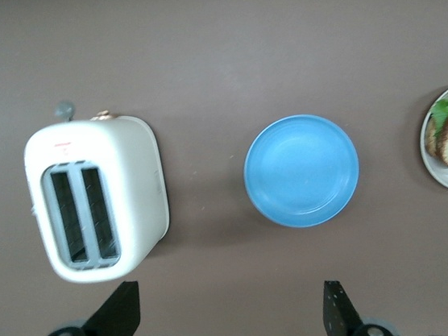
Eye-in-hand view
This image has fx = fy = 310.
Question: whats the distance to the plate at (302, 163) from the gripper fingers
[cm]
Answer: About 41.4 cm.

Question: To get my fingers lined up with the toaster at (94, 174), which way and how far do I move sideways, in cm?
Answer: Left 20.4 cm.

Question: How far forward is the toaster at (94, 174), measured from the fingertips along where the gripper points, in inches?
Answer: About 10.3 in.

